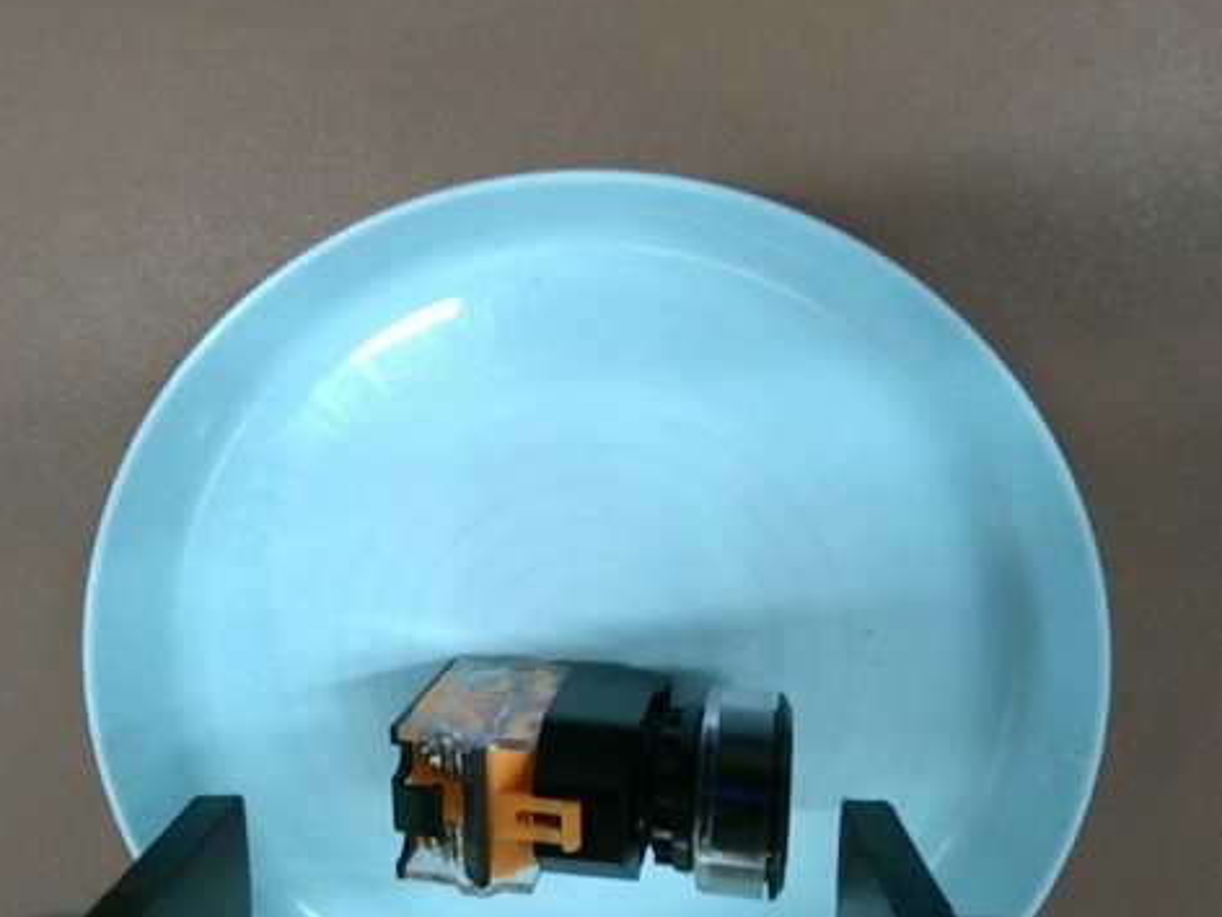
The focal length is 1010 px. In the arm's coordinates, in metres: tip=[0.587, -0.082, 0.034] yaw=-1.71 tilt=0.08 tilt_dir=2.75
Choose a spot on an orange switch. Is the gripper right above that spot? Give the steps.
Orange switch: at (594, 778)
Spot straight below the gripper: (545, 843)
Error right in the image ~ 0.008 m
Error up in the image ~ 0.012 m
Image right, in the arm's axes = (cos(yaw), sin(yaw)) = (cos(-1.71), sin(-1.71)) = (-0.139, -0.990)
Image up, in the arm's axes = (-sin(yaw), cos(yaw)) = (0.990, -0.139)
Move = error right * image right + error up * image up = 0.008 * (-0.139, -0.990) + 0.012 * (0.990, -0.139) = (0.011, -0.010) m
Target = tip + move = (0.587, -0.082) + (0.011, -0.010) = (0.598, -0.092) m
Distance to move = sqrt(0.011**2 + (-0.010)**2) = 0.015 m
Lined up (within 0.02 m)? 0.015 < 0.02, so yes
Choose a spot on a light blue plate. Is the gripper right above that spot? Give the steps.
Light blue plate: at (599, 387)
Spot straight below the gripper: (545, 843)
Error right in the image ~ 0.009 m
Error up in the image ~ 0.074 m
Image right, in the arm's axes = (cos(yaw), sin(yaw)) = (cos(-1.71), sin(-1.71)) = (-0.139, -0.990)
Image up, in the arm's axes = (-sin(yaw), cos(yaw)) = (0.990, -0.139)
Move = error right * image right + error up * image up = 0.009 * (-0.139, -0.990) + 0.074 * (0.990, -0.139) = (0.072, -0.019) m
Target = tip + move = (0.587, -0.082) + (0.072, -0.019) = (0.659, -0.101) m
Distance to move = sqrt(0.072**2 + (-0.019)**2) = 0.074 m
Lined up (within 0.02 m)? 0.074 >= 0.02, so no
